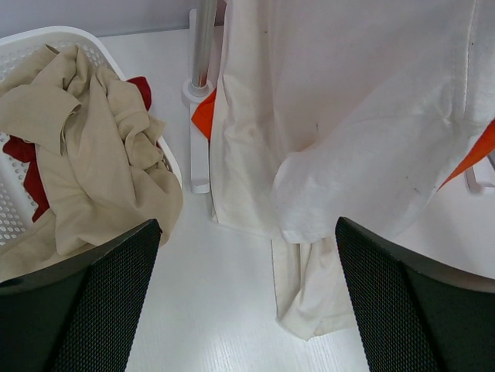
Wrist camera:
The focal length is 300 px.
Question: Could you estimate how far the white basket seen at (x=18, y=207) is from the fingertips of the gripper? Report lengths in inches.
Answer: 16.9

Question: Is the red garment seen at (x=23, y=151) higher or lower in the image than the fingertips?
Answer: higher

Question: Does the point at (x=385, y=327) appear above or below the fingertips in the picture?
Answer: below

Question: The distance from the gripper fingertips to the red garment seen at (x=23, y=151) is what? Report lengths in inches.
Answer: 15.4

